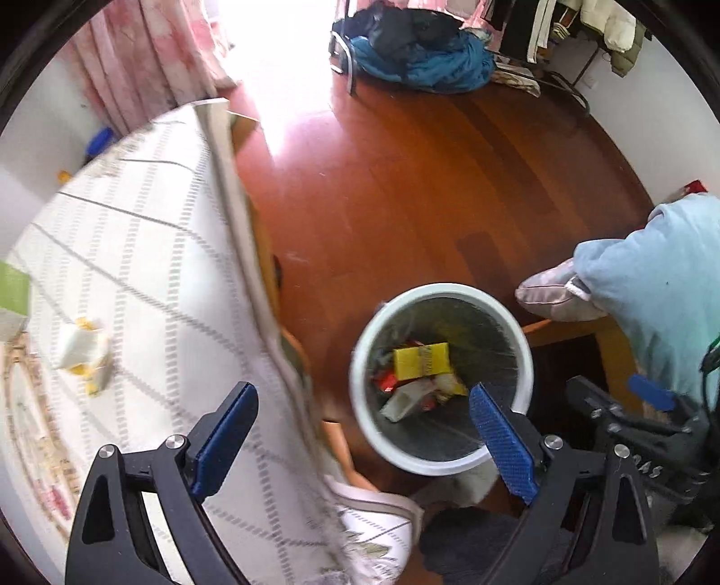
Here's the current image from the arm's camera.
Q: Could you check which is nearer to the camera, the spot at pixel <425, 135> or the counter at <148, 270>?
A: the counter at <148, 270>
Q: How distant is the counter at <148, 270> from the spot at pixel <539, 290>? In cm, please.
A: 49.0 cm
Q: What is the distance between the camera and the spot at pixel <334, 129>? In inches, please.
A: 28.8 in
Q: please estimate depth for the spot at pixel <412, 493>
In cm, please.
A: 49.6 cm
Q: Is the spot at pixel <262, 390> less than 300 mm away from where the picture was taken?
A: yep
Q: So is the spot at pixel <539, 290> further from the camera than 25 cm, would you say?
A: yep
